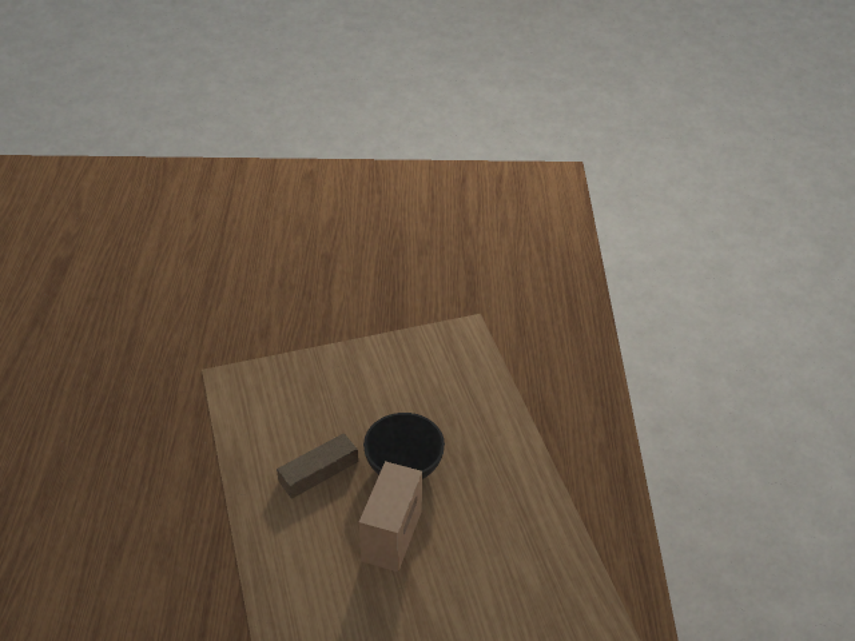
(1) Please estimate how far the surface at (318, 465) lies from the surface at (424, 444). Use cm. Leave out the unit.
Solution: 12.9
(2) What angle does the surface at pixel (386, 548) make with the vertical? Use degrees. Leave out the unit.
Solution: 0
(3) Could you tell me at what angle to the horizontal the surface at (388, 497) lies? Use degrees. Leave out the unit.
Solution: 0
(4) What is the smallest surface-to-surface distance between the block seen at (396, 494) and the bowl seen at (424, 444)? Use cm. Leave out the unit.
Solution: 0.6
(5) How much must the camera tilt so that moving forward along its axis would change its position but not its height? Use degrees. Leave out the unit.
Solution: 44
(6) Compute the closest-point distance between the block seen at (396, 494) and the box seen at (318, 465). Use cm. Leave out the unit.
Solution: 6.6
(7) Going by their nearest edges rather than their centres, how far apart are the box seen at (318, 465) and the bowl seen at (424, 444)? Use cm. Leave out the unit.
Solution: 1.2
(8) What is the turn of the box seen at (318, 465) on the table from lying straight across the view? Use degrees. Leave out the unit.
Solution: 36
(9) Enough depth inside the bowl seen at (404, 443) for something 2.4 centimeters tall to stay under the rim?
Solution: Yes.
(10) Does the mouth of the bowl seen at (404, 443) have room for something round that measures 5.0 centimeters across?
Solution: Yes.
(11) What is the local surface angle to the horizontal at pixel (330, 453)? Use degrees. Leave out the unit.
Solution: 1
